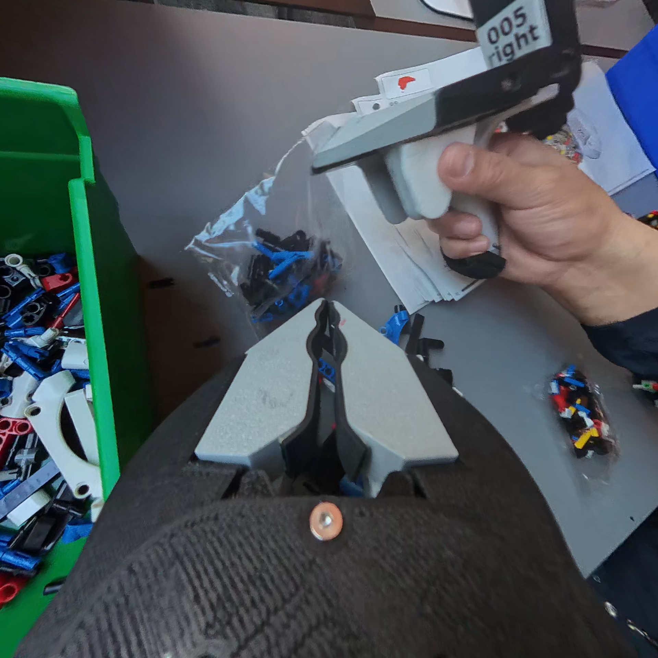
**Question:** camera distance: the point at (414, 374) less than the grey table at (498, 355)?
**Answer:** Yes.

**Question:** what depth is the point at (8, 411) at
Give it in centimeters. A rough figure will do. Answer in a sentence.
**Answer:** The camera is separated from the point at (8, 411) by 14 cm.

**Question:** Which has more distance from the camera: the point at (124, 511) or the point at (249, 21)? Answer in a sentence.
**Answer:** Of the two, the point at (249, 21) and the point at (124, 511), the farther is the point at (249, 21).

